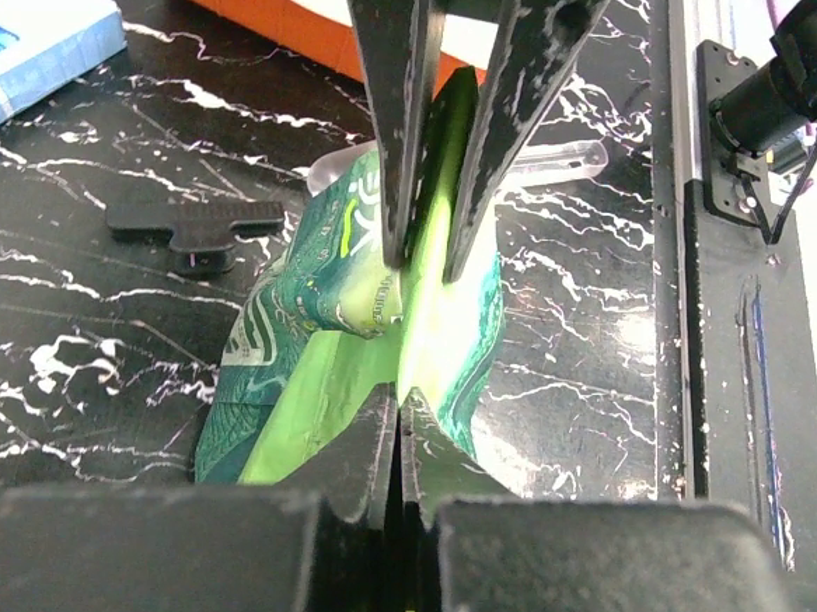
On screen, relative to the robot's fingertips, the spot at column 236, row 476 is lower.
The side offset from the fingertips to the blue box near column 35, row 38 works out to 202 mm left.
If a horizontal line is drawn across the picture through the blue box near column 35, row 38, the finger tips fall below it.
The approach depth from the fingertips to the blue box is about 231 mm.
